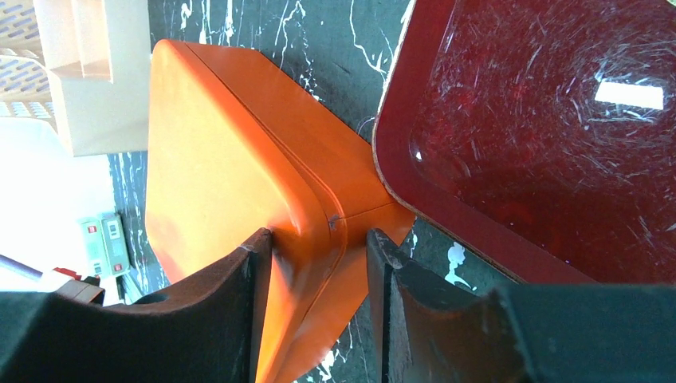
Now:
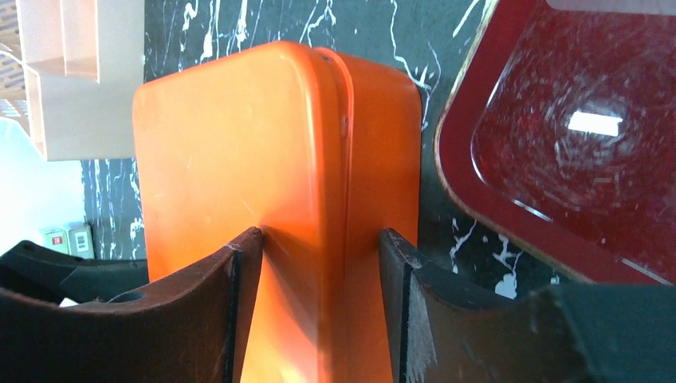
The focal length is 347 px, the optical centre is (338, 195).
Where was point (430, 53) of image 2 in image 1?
[383, 39]
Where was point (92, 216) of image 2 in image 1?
[121, 206]
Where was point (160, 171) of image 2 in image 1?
[162, 161]
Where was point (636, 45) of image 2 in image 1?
[543, 25]
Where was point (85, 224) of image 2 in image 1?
[116, 214]
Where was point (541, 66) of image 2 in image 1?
[471, 47]
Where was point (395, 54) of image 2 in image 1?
[355, 42]
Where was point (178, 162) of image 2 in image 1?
[174, 151]
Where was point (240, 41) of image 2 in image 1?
[229, 36]
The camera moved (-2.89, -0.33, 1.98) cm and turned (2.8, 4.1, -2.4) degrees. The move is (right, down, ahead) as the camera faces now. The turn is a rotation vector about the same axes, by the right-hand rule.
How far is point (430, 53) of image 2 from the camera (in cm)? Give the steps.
Same point in image 1: (383, 39)
Lens distortion: small
Without the rotation = (383, 39) rotated by (-2.8, -4.1, 2.4) degrees = (363, 61)
Disparity in x = 363 - 430 = -67 px
Pixels from centre = 363 - 338 = 25 px
Depth = (focal length · move right - pixels from centre · move ahead) / disparity = (347 · (-2.89) - 25 · 1.98) / (-67) = (-1002.83 - 49.5) / (-67) = -1052.33 / (-67) = 15.7 cm
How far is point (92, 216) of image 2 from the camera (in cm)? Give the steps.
Same point in image 1: (121, 206)
Lens distortion: small
Without the rotation = (121, 206) rotated by (-2.8, -4.1, 2.4) degrees = (84, 214)
Disparity in x = 84 - 92 = -8 px, too small to triangulate
Depth ≈ 58.8 cm
